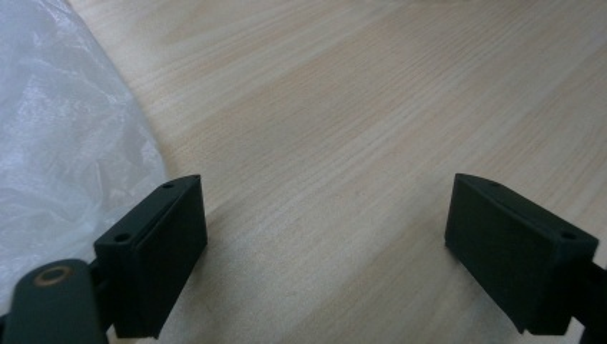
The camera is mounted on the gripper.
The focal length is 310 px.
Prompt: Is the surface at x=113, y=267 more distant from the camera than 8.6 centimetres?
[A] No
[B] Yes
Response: A

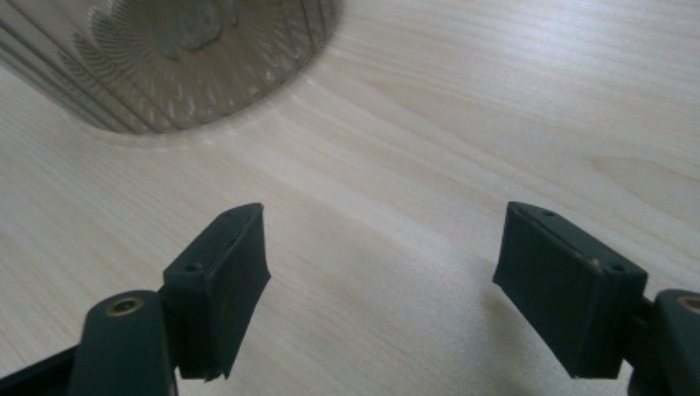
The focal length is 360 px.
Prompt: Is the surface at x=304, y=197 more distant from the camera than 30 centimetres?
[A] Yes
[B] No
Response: B

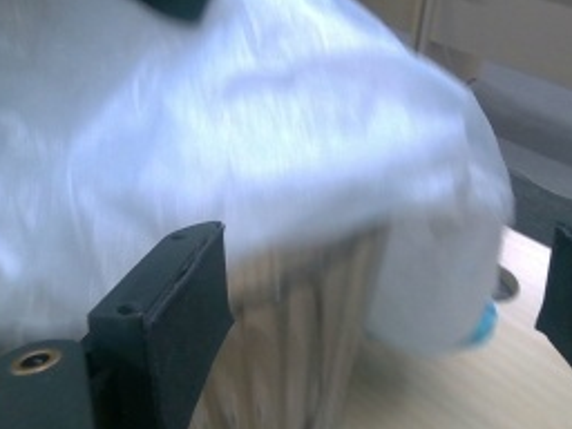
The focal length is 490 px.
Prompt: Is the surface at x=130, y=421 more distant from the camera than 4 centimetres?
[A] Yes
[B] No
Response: A

